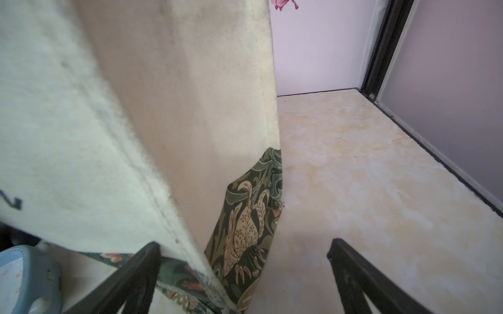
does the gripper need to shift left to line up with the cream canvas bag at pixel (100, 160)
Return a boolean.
True
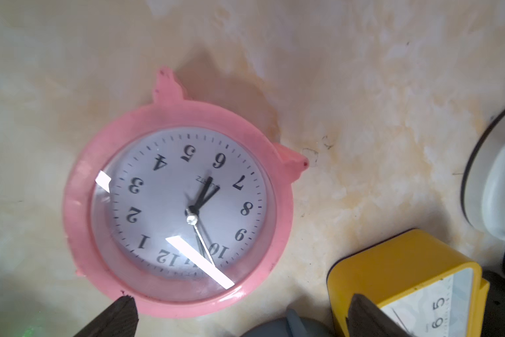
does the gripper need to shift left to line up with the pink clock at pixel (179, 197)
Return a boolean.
True
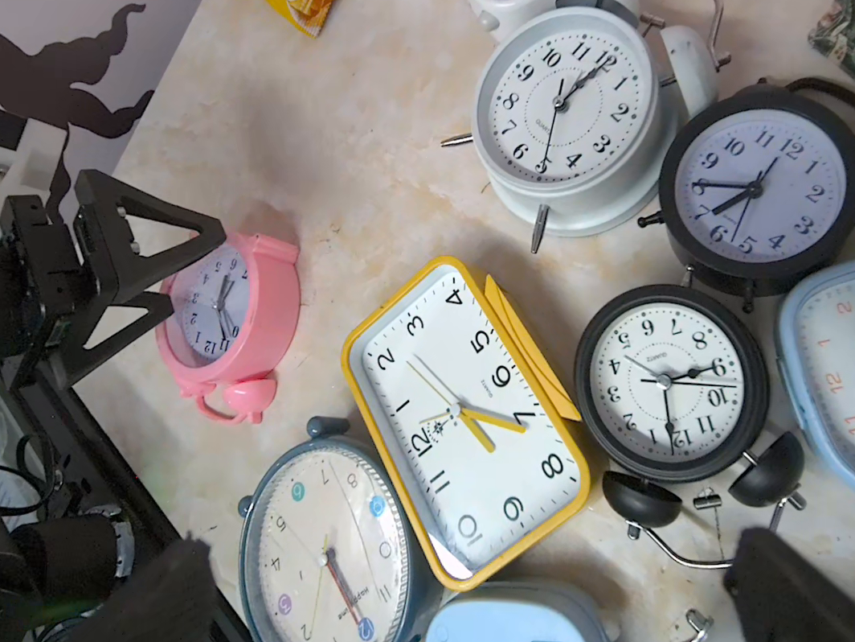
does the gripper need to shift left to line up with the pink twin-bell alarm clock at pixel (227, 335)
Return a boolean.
True
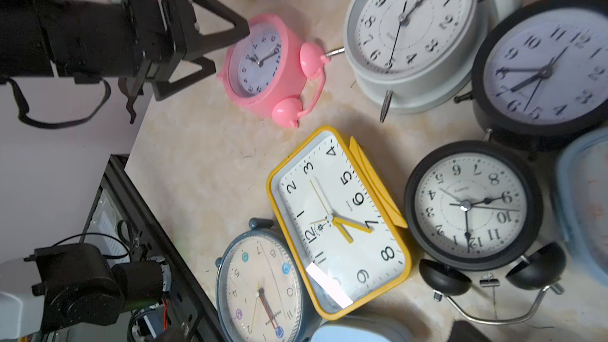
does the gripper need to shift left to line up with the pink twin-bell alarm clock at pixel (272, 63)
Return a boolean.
True
